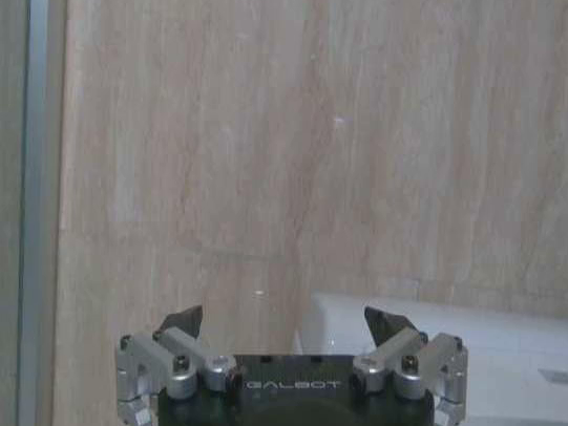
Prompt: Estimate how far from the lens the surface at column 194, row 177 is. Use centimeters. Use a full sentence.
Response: The camera sees the surface at column 194, row 177 at a depth of 52.5 cm.

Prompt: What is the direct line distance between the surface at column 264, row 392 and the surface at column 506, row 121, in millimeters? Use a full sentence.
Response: The direct distance between the surface at column 264, row 392 and the surface at column 506, row 121 works out to 616 mm.

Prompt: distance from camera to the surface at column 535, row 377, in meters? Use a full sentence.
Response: In this image, the depth of the surface at column 535, row 377 is roughly 0.332 m.

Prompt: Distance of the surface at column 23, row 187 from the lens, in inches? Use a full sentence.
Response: Relative to the camera, the surface at column 23, row 187 sits at a depth of 18.1 in.

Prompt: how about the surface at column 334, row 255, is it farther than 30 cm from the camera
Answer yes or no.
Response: yes

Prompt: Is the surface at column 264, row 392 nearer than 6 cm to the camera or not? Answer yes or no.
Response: no

